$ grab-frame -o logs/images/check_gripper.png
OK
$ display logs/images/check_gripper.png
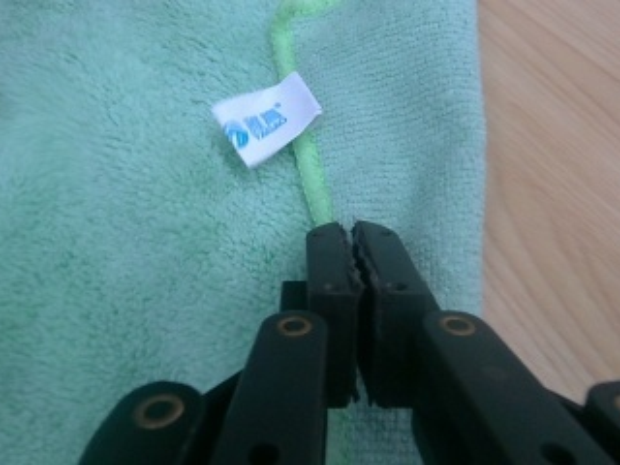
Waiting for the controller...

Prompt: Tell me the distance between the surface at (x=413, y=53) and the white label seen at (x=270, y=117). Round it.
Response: Roughly 2 inches

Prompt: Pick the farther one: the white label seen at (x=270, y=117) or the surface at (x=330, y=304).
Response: The white label seen at (x=270, y=117)

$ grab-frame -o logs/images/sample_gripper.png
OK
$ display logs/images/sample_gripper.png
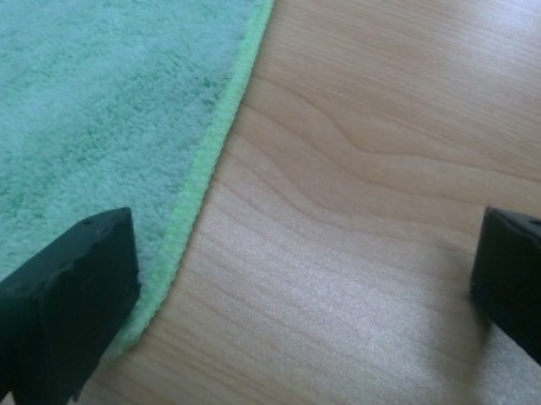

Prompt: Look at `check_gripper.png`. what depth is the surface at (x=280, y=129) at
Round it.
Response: Roughly 4 inches

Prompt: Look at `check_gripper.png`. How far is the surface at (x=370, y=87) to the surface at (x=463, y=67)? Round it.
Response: Roughly 1 inch

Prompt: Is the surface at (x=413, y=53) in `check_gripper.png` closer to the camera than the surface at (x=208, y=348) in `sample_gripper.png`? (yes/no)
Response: No

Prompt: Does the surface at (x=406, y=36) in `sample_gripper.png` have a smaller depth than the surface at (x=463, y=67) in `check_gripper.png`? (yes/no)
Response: No

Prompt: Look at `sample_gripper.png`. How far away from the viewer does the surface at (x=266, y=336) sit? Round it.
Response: Roughly 4 inches

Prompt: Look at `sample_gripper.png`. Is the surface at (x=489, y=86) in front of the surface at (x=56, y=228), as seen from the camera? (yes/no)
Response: No

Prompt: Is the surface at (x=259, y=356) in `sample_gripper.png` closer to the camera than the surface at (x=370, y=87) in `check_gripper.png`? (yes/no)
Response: Yes

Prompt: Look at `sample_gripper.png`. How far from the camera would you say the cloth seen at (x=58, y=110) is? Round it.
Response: Roughly 4 inches

